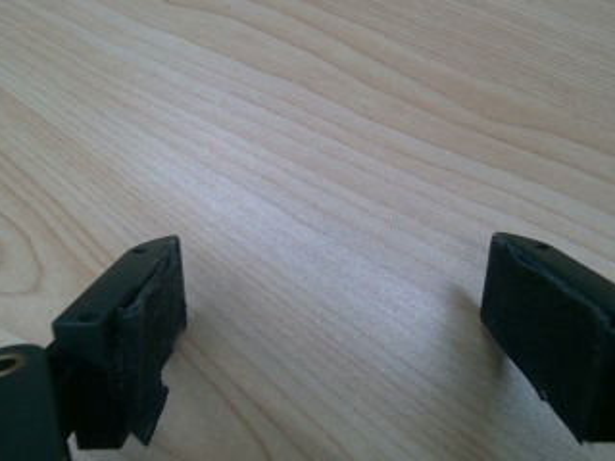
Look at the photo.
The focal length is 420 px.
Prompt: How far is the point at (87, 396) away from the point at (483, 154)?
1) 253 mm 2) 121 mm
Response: 2

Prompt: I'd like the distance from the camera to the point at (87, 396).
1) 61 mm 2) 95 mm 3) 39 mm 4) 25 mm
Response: 1

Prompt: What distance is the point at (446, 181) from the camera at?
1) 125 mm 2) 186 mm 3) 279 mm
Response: 1

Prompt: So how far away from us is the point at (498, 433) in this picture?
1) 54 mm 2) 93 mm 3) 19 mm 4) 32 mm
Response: 2

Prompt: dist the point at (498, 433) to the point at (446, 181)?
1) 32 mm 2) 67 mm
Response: 2

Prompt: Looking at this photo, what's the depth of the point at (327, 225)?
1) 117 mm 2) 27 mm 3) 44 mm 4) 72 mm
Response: 1

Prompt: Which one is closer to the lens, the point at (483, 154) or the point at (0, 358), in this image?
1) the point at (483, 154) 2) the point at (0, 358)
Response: 2

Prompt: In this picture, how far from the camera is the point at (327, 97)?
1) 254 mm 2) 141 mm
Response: 2

